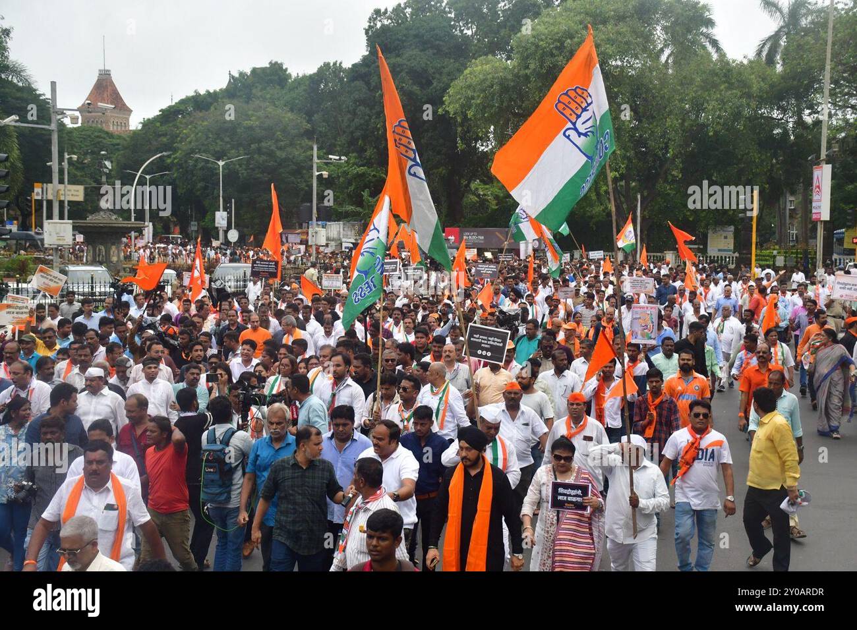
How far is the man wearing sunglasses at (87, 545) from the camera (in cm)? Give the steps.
Endpoints: (59, 569), (126, 569)
Real span ≈ 32.6 cm
Apparent span = 126 − 59 = 67 px
Focal length ≈ 1000 px
Depth = focal length × real span ÷ apparent span = 1000 × 32.6 ÷ 67 = 486.6 cm
